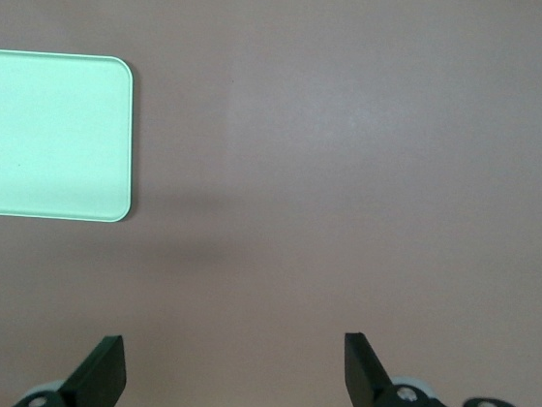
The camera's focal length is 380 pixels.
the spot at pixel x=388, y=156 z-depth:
615 millimeters
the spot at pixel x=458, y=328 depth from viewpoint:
661 millimeters
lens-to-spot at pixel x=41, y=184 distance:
613 millimeters
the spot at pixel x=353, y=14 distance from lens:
581 millimeters
